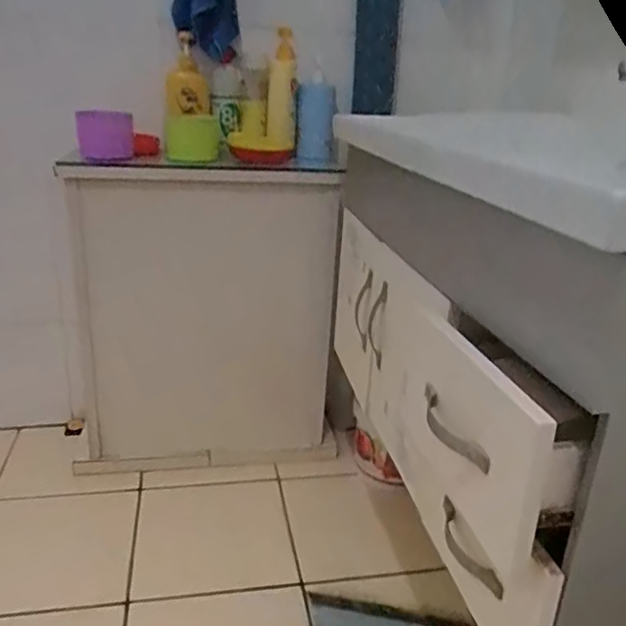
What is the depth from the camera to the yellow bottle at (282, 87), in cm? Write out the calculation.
Opposite edges: (282, 26), (280, 149)
Actual size across the view ≈ 27.1 cm
Size in pixels = √((282 - 280)² + (149 - 26)²) = 123 px
Focal length ≈ 610 px
Distance = focal length × actual size / size in pixels = 610 × 27.1 / 123 = 134.4 cm
